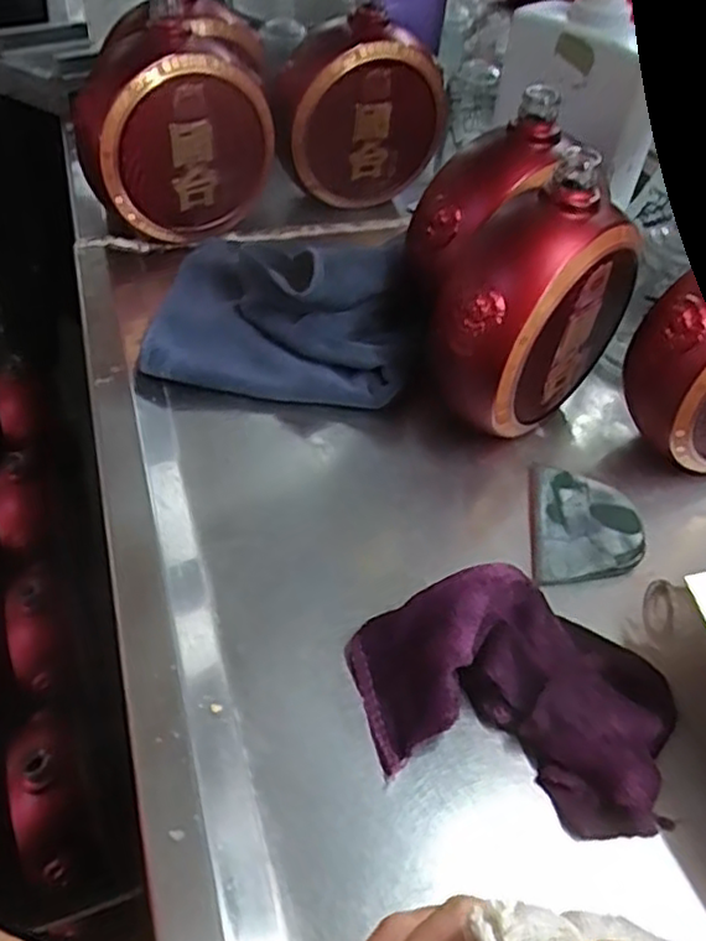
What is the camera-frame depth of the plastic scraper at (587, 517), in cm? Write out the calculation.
Opposite edges: (554, 467), (554, 586)
Actual size across the line of sight ≈ 6.5 cm
Size in pixels = 586 − 467 = 119 px
Focal length ≈ 750 px
Depth = focal length × actual size ÷ size in pixels = 750 × 6.5 ÷ 119 = 41.0 cm
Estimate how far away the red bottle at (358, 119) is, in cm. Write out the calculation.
Opposite edges: (361, 5), (361, 209)
Actual size across the line of sight ≈ 16.5 cm
Size in pixels = 209 − 5 = 204 px
Depth = focal length × actual size ÷ size in pixels = 750 × 16.5 ÷ 204 = 60.7 cm
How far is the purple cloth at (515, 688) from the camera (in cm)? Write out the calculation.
Opposite edges: (350, 640), (668, 741)
Actual size across the line of sight ≈ 14.6 cm
Size in pixels = √((668 − 350)² + (741 − 640)²) = 334 px
Depth = focal length × actual size ÷ size in pixels = 750 × 14.6 ÷ 334 = 32.8 cm
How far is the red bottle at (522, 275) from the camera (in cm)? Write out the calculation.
Opposite edges: (623, 212), (442, 394)
Actual size across the line of sight ≈ 14.3 cm
Size in pixels = √((623 − 442)² + (394 − 212)²) = 257 px
Depth = focal length × actual size ÷ size in pixels = 750 × 14.3 ÷ 257 = 41.7 cm
